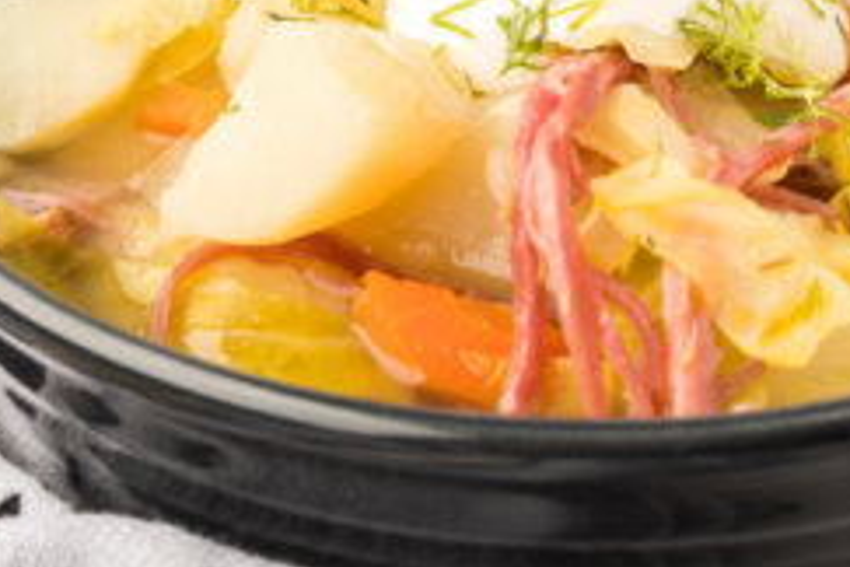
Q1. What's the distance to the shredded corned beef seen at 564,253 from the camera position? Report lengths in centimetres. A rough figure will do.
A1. ~46 centimetres

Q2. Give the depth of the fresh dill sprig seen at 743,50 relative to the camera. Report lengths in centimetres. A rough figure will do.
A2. ~49 centimetres

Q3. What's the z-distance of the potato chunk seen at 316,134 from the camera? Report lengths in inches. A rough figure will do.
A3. ~19 inches

